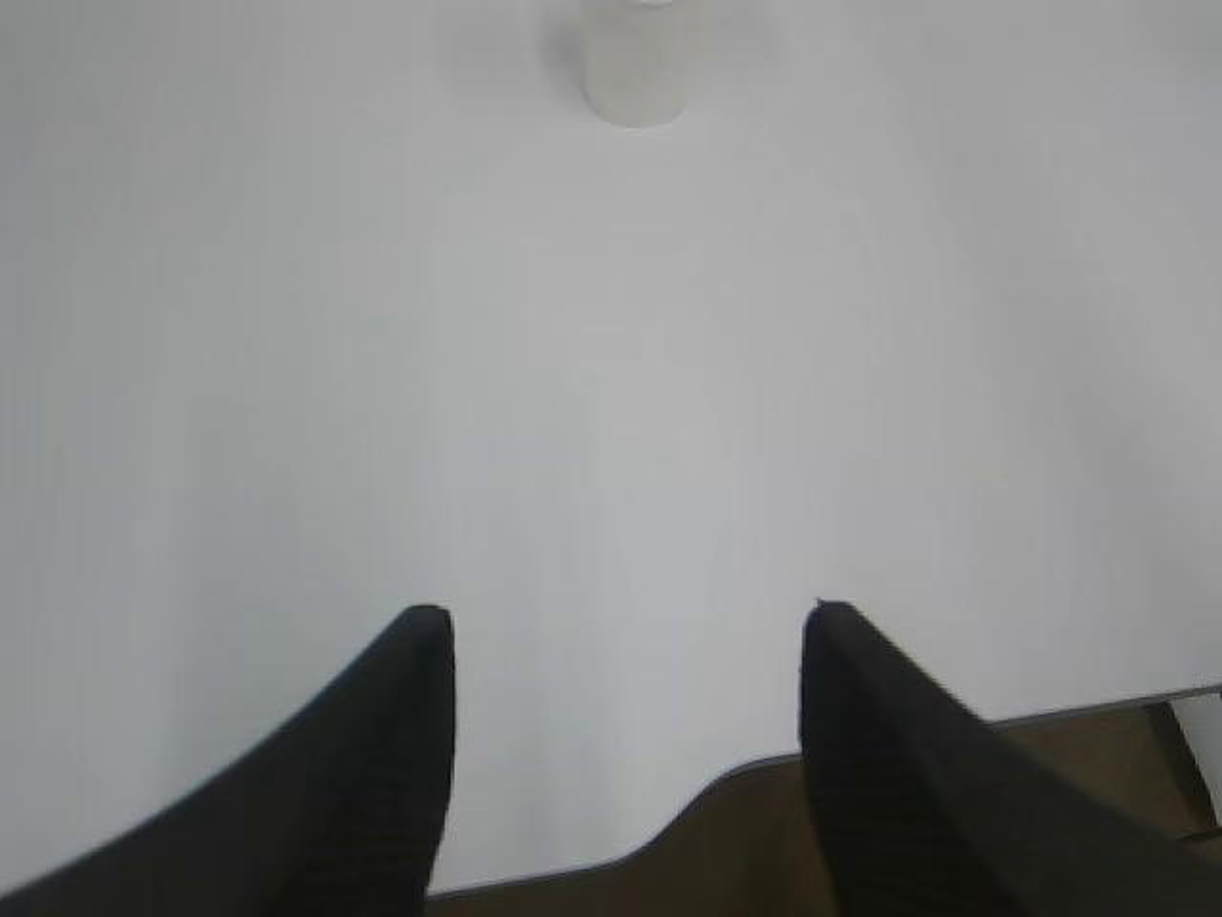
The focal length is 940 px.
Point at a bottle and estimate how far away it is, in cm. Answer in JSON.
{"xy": [642, 42], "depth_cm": 44.0}
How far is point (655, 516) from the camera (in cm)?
38.1
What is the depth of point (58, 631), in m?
0.351
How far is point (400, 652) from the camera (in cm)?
10.2
